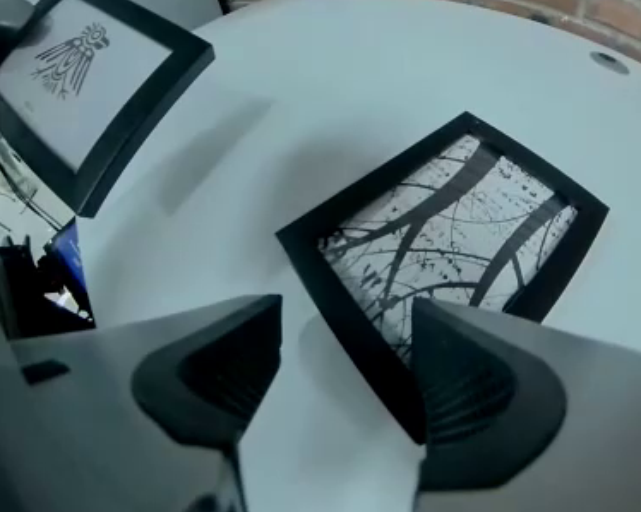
1. When you look at this picture and think about how far things are from the camera, which would you say is nearer, pixel column 137, row 50 or pixel column 556, row 26?
a) pixel column 137, row 50
b) pixel column 556, row 26
a) pixel column 137, row 50
2. What's the range from the camera to pixel column 379, row 416?
a) 3.2 inches
b) 4.5 inches
c) 8.9 inches
d) 6.3 inches
b) 4.5 inches
3. How far from pixel column 143, row 122 is pixel column 569, row 244?
a) 2.0 inches
b) 9.5 inches
c) 4.4 inches
d) 0.9 inches
b) 9.5 inches
4. Which one is more in the foreground, pixel column 381, row 21 or pixel column 554, row 235?
a) pixel column 381, row 21
b) pixel column 554, row 235
b) pixel column 554, row 235
5. What depth does the camera see pixel column 569, row 244 at?
a) 4.3 inches
b) 6.6 inches
c) 2.9 inches
a) 4.3 inches
